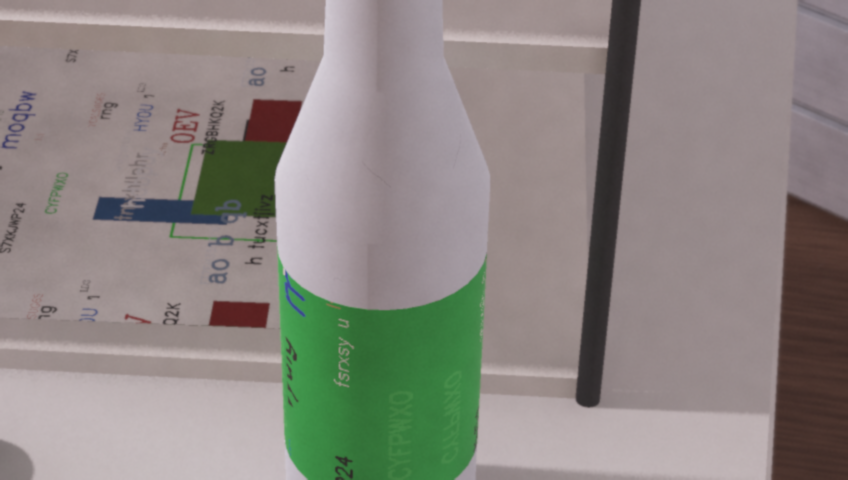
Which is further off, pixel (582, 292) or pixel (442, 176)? pixel (582, 292)
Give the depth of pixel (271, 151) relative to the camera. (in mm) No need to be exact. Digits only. 758
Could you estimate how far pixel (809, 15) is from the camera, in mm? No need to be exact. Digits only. 1967
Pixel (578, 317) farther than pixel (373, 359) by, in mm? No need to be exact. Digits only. 152
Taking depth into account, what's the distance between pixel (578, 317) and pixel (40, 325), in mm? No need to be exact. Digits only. 192
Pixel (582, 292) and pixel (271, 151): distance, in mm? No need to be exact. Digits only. 147
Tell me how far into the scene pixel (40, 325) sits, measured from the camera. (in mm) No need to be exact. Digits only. 671
